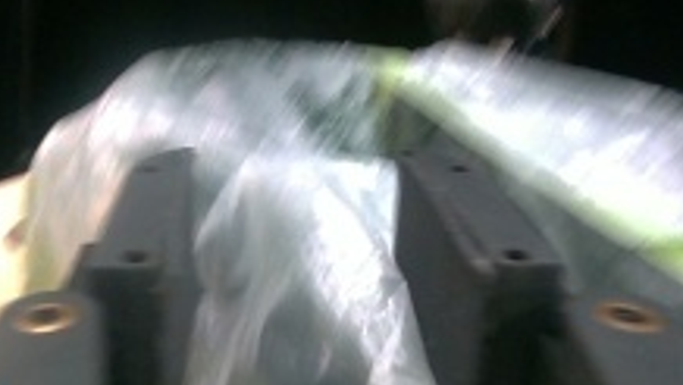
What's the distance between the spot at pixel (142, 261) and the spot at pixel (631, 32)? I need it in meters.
About 1.203 m, straight-line.
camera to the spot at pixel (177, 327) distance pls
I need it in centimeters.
I'd say 7.8 cm.
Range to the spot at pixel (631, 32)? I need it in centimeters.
Around 114.8 cm.
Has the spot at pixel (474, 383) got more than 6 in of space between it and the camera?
No.
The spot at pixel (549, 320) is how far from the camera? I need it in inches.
Roughly 3.1 in.
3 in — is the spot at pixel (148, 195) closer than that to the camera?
No.
